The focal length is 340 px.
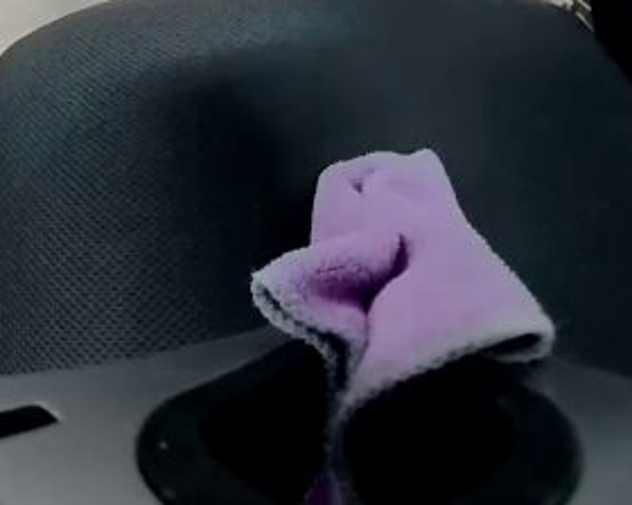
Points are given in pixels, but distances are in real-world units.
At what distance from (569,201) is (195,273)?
6.15 inches

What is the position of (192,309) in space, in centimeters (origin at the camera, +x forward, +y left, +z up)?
(11.6, 4.0, -2.0)

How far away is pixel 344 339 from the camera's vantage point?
88 millimetres

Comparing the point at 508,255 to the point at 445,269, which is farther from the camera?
the point at 508,255

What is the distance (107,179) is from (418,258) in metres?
0.12

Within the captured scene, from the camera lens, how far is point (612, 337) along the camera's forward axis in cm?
11.3

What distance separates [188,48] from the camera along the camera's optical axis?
137 mm

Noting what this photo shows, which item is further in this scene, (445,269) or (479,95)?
(479,95)

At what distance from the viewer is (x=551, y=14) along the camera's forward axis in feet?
0.52

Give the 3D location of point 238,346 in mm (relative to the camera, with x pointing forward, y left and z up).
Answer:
(86, 19, -23)

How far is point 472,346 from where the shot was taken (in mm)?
71

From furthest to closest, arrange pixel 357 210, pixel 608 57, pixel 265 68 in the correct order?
pixel 608 57
pixel 265 68
pixel 357 210

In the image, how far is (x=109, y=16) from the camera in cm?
14.2

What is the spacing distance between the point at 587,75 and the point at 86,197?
26.9 centimetres

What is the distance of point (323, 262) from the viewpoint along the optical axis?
0.09 m

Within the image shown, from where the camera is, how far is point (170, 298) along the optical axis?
11.7 centimetres

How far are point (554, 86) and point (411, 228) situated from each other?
0.13m

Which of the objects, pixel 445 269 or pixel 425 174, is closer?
pixel 445 269

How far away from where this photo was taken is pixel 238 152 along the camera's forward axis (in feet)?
0.42

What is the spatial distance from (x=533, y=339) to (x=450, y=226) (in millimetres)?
41

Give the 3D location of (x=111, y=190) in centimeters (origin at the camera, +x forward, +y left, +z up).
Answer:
(12.5, 7.9, 2.0)

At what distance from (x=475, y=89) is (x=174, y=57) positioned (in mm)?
144

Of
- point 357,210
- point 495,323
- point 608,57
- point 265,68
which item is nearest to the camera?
point 495,323
